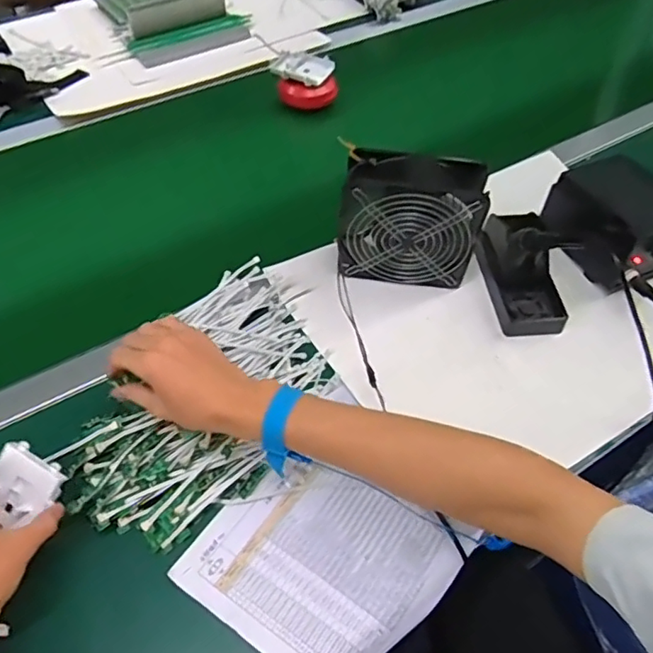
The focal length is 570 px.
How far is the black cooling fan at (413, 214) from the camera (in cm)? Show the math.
Edge pixels: (339, 212), (488, 212)
Physical size: about 16.9 cm
Size in the image = 488 - 339 = 149 px
Distance = focal length * physical size / size in the image = 570 * 16.9 / 149 = 64.7 cm
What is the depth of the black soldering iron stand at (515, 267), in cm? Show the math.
Edge pixels: (511, 215), (528, 335)
Physical size: about 14.4 cm
Size in the image = sqrt((528 - 511)^2 + (335 - 215)^2) = 121 px
Distance = focal length * physical size / size in the image = 570 * 14.4 / 121 = 67.8 cm
